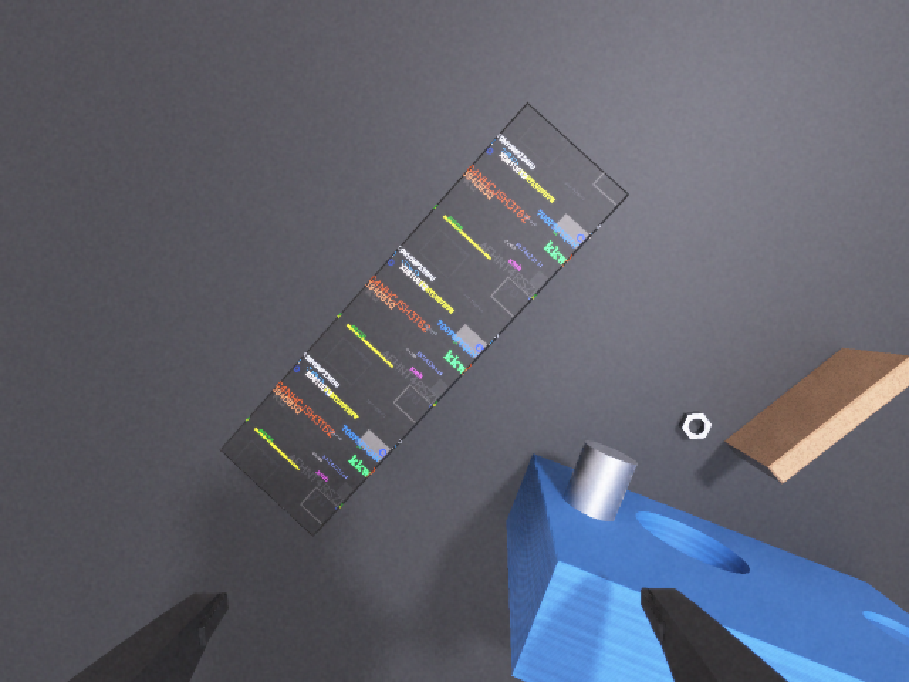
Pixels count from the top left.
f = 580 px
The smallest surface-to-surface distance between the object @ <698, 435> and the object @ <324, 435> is 102 mm.
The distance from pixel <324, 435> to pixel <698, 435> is 192 mm.
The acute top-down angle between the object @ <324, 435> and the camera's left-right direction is 48°.
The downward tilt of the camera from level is 84°.
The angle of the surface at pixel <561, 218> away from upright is 90°.
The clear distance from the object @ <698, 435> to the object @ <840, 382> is 12 mm.
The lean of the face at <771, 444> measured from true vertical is 0°.
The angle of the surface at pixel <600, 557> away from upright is 0°.
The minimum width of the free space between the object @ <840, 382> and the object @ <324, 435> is 127 mm.
